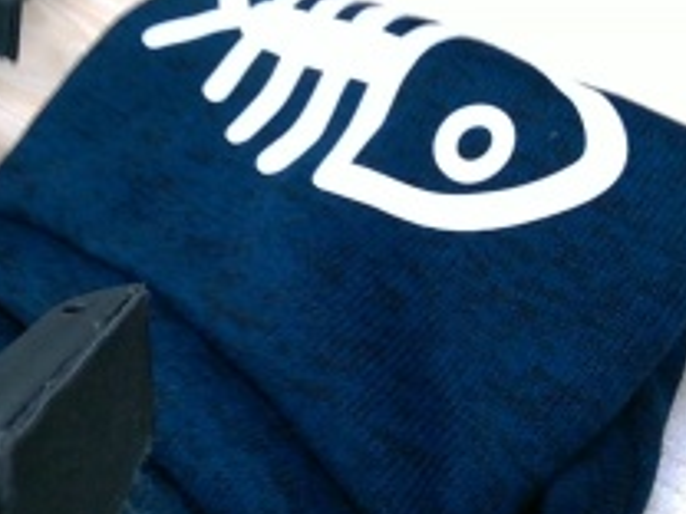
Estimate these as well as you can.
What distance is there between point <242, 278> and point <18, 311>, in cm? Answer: 5.5
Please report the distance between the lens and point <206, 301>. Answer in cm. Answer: 16.6
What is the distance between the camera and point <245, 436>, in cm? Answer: 14.1
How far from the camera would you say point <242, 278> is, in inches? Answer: 6.5
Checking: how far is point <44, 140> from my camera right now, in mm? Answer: 219
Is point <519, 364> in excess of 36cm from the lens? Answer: No
